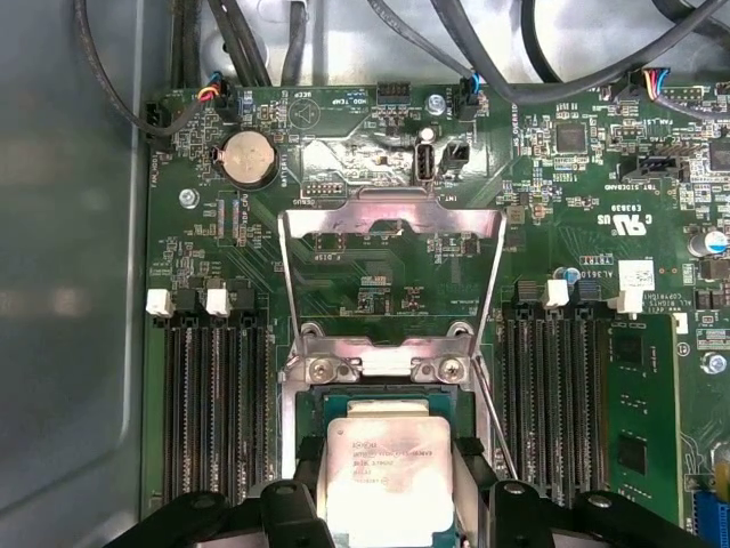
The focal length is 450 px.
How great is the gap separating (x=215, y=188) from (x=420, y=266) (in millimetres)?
84

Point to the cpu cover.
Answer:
(392, 206)

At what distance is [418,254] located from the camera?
0.557ft

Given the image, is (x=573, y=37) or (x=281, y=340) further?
(x=573, y=37)

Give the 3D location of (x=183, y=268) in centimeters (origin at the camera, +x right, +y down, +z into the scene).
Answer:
(-6.8, -0.4, 17.1)

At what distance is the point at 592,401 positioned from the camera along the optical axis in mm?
161

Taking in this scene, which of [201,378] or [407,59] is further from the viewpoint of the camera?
[407,59]

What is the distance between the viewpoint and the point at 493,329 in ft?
0.549

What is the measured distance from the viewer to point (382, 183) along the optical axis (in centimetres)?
17.2

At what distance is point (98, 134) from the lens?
0.480 feet

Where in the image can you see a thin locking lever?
[493, 412]

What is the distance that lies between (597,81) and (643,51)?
19 mm

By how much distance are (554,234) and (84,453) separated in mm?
176

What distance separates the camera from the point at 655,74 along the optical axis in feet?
0.506

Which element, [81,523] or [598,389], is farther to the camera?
[598,389]

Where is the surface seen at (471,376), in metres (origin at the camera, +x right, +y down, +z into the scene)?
(0.040, 0.035, 0.164)

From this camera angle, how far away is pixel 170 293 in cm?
15.7

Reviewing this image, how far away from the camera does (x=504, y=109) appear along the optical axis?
17.4 cm
